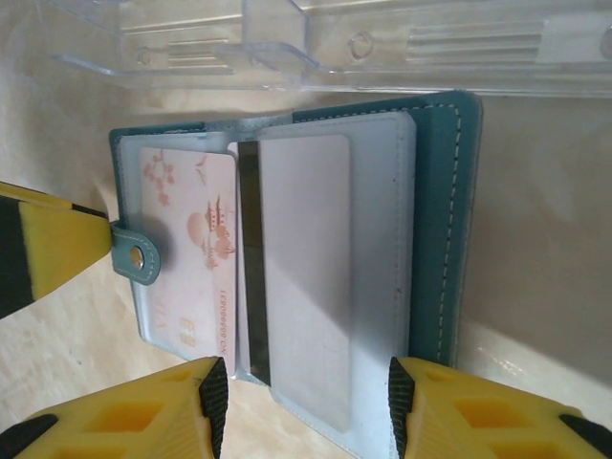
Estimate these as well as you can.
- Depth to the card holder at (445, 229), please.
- 0.089 m
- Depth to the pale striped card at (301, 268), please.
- 0.113 m
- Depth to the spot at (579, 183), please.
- 0.089 m
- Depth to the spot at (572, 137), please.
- 0.088 m
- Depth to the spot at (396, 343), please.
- 0.096 m
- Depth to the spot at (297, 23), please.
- 0.120 m
